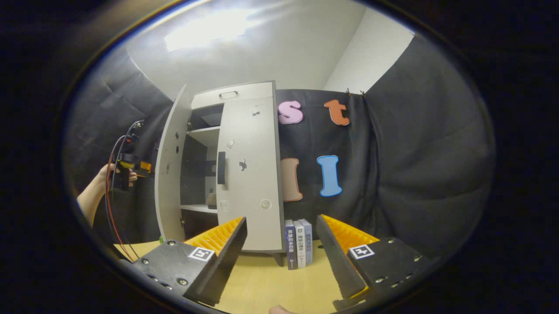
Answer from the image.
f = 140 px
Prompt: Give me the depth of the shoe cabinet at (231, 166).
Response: 21.6 inches.

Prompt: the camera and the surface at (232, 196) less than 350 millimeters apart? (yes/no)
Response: no

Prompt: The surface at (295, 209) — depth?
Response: Approximately 34.1 inches.

